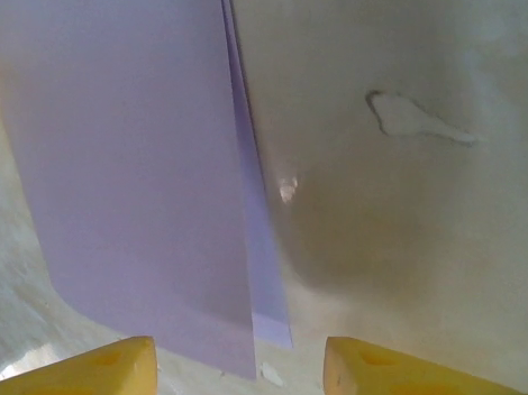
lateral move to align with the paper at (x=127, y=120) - Left by 2.8 cm.
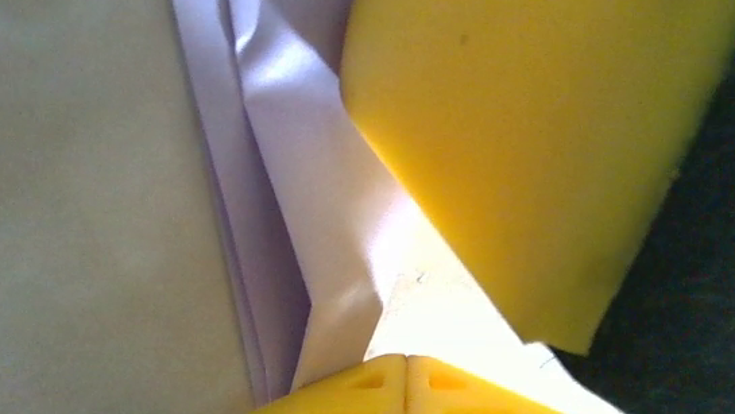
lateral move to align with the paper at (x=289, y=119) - Left by 1.4 cm.
